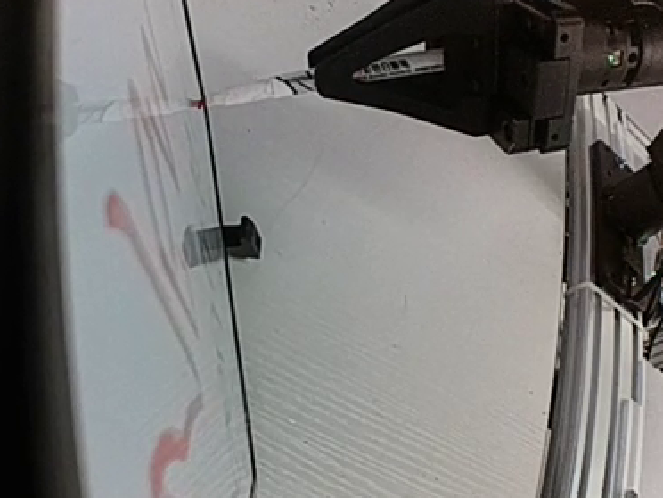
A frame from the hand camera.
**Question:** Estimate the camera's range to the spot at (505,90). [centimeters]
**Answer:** Approximately 25.1 cm.

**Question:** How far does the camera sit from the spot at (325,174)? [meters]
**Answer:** It's about 0.411 m away.

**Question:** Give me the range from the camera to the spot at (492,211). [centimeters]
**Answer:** Maybe 49.3 cm.

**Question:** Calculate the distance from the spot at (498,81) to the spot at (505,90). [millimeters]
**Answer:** The distance is about 5 mm.

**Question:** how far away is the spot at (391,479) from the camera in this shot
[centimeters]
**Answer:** The camera is 33.3 cm from the spot at (391,479).

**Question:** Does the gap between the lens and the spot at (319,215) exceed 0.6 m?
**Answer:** No

